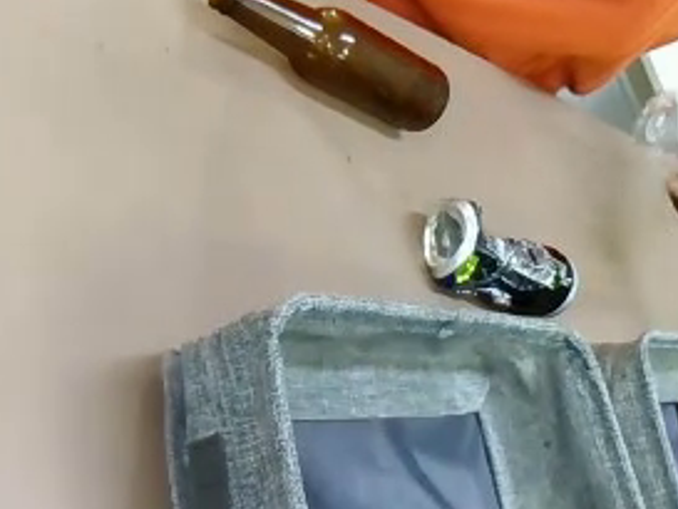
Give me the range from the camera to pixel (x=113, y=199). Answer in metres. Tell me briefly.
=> Its depth is about 0.456 meters.
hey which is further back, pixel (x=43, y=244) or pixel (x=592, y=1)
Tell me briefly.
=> Pixel (x=592, y=1), it's more distant.
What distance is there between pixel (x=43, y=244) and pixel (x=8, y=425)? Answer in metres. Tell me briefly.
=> About 0.093 meters apart.
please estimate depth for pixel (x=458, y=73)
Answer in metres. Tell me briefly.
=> Roughly 0.788 meters from the viewpoint.
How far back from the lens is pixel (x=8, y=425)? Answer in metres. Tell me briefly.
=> Roughly 0.361 meters from the viewpoint.
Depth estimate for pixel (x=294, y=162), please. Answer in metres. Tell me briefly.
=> Its depth is about 0.573 meters.
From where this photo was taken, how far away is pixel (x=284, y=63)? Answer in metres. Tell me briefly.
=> Around 0.611 meters.
